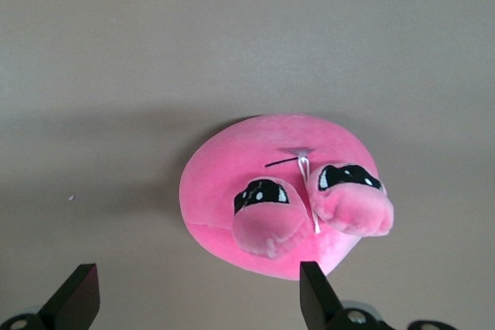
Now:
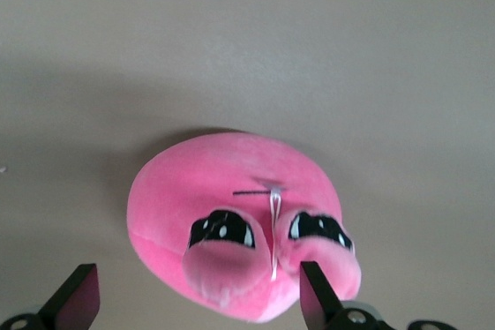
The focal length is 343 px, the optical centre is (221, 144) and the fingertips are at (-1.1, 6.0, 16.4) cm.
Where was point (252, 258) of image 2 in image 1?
[288, 211]
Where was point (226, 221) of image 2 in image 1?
[261, 187]
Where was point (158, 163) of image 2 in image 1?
[196, 158]
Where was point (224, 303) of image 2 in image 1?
[271, 252]
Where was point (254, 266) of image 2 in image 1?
[291, 217]
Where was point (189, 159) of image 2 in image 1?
[221, 147]
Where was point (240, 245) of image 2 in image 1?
[276, 203]
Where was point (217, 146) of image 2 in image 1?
[243, 130]
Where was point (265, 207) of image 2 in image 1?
[296, 171]
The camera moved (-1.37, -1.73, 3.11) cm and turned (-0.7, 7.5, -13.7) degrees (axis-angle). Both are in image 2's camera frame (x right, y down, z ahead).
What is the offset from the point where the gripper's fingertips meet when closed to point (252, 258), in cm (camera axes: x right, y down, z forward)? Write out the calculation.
In image 1: (288, 211)
Lens distortion: small
With the camera's turn undone = (288, 211) rotated by (0.7, -7.5, 13.7) degrees = (226, 214)
Disparity in y = 214 - 258 = -44 px
Pixels from centre = 214 - 144 = 70 px
Depth = (focal length · move down - pixels from centre · move ahead) / disparity = (343 · (-1.73) - 70 · 3.11) / (-44) = (-593.39 - 217.7) / (-44) = -811.09 / (-44) = 18.4 cm
Right of the camera = (x - centre x) · depth / focal length = (252 - 221) · 18.4 / 343 = 1.7 cm
Down from the camera = (y - centre y) · depth / focal length = (258 - 144) · 18.4 / 343 = 6.1 cm
From the fingertips = (right, down, depth) - fingertips = (1.7, 6.1, 18.4) - (-1.1, 6.0, 16.4) = (2.8, 0.1, 2.0) cm
Between the fingers? no
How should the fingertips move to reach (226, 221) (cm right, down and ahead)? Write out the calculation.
In image 1: (261, 187)
Lens distortion: small
With the camera's turn undone = (261, 187) rotated by (0.7, -7.5, 13.7) degrees = (206, 185)
Disparity in y = 185 - 221 = -36 px
Pixels from centre = 185 - 144 = 41 px
Depth = (focal length · move down - pixels from centre · move ahead) / disparity = (343 · (-1.73) - 41 · 3.11) / (-36) = (-593.39 - 127.51) / (-36) = -720.9 / (-36) = 20.0 cm
Right of the camera = (x - centre x) · depth / focal length = (226 - 221) · 20.0 / 343 = 0.3 cm
Down from the camera = (y - centre y) · depth / focal length = (221 - 144) · 20.0 / 343 = 4.5 cm
From the fingertips = (right, down, depth) - fingertips = (0.3, 4.5, 20.0) - (-1.1, 6.0, 16.4) = (1.4, -1.5, 3.6) cm
Between the fingers? no
